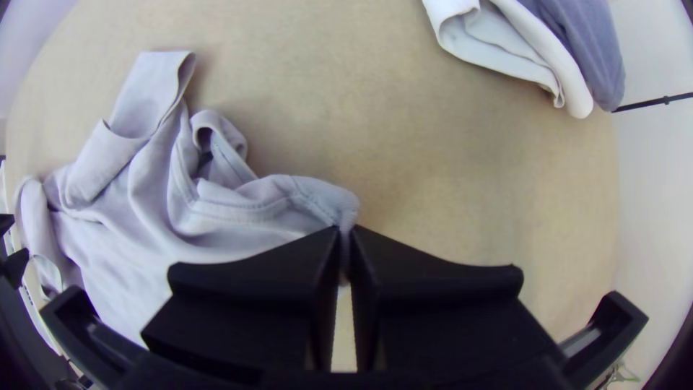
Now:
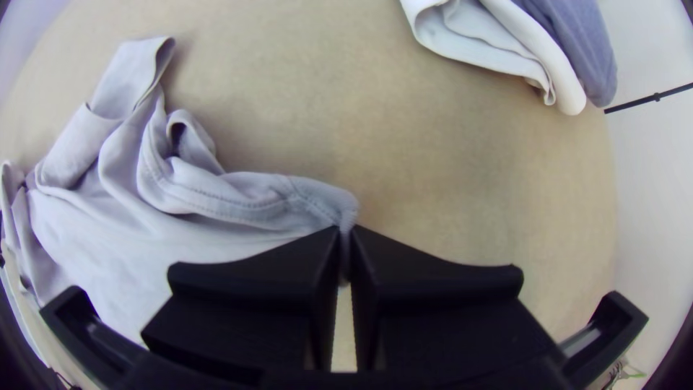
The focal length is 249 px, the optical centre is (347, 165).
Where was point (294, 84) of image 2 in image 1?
[327, 82]
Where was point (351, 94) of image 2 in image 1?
[379, 94]
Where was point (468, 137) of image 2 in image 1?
[482, 136]
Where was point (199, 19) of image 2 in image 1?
[230, 16]
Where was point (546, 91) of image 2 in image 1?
[555, 95]
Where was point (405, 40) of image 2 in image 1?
[429, 43]
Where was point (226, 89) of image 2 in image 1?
[261, 85]
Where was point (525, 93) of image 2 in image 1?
[537, 96]
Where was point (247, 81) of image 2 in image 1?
[282, 79]
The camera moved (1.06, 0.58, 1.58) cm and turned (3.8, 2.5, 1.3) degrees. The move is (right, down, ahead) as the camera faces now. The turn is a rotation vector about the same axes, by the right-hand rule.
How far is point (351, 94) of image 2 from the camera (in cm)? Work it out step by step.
Match in image 1: (379, 94)
Lens distortion: small
Without the rotation = (379, 94) rotated by (-3.8, -2.5, -1.3) degrees = (366, 111)
Disparity in y = 111 − 94 = 17 px
Pixels from centre = 111 − 165 = -54 px
Depth = (focal length × move down − pixels from centre × move ahead) ÷ disparity = (249 × 0.58 − (-54) × 1.58) ÷ 17 = (144.42 − (-85.32)) ÷ 17 = 229.74 ÷ 17 = 13.5 cm
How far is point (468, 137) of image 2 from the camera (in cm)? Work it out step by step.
Match in image 1: (482, 136)
Lens distortion: too large to triangulate
Depth by eye ≈ 14.8 cm
